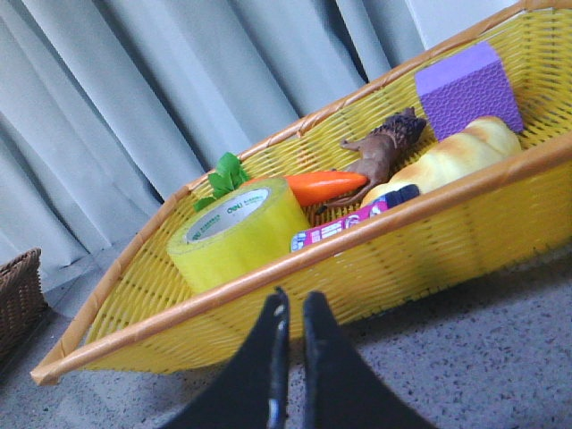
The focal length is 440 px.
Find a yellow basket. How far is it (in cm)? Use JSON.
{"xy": [503, 214], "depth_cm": 18.5}
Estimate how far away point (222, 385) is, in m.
0.07
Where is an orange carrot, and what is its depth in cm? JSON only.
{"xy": [316, 187], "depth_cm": 37.8}
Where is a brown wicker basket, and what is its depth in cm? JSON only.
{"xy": [22, 304], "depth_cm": 51.4}
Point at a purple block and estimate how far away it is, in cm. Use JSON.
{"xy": [466, 87], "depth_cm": 31.6}
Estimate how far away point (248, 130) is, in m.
0.63
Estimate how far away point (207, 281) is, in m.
0.32
